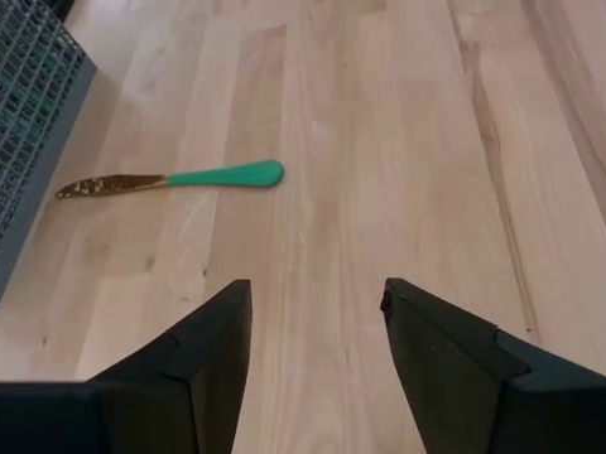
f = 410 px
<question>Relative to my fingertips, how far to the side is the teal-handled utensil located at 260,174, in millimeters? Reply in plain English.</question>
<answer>With respect to the gripper tips, the lateral displacement of the teal-handled utensil located at 260,174 is 25 millimeters to the left.</answer>
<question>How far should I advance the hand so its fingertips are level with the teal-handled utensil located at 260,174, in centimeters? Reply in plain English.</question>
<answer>In the pointing direction, the distance still to close between the jaws and the teal-handled utensil located at 260,174 is 20.3 centimeters.</answer>
